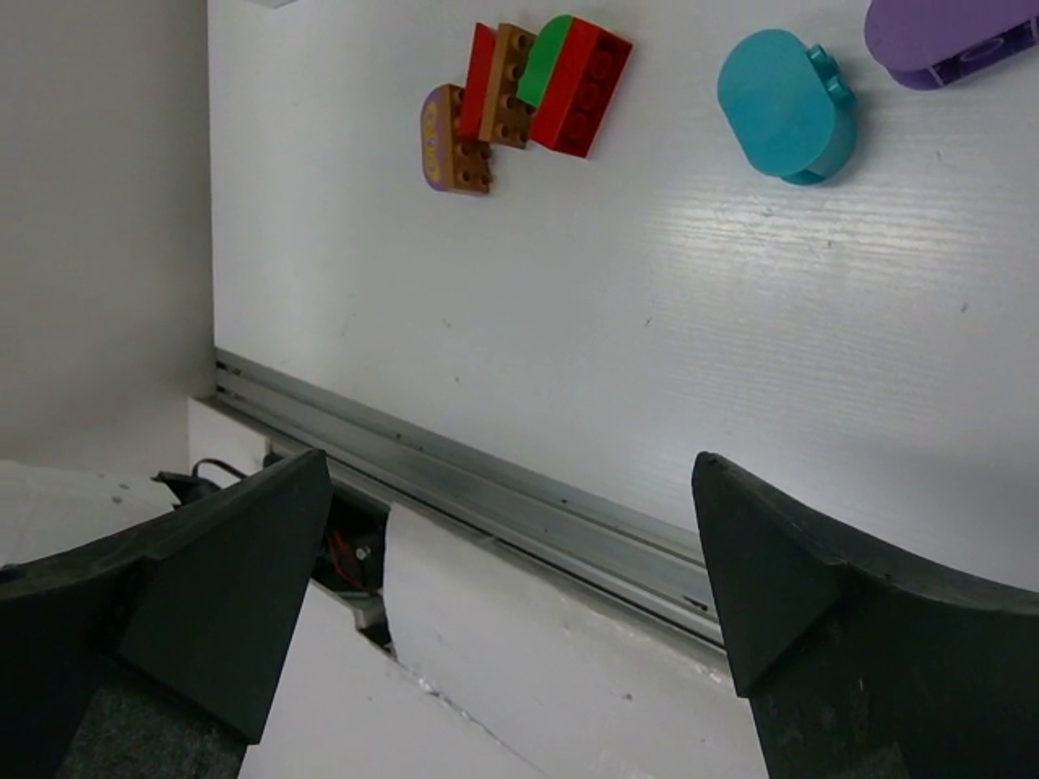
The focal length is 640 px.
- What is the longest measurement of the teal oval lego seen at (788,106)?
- approximately 2.6 inches
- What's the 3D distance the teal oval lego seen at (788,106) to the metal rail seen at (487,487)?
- approximately 12.0 inches
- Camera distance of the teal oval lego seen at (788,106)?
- approximately 10.2 inches
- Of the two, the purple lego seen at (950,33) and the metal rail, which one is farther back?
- the metal rail
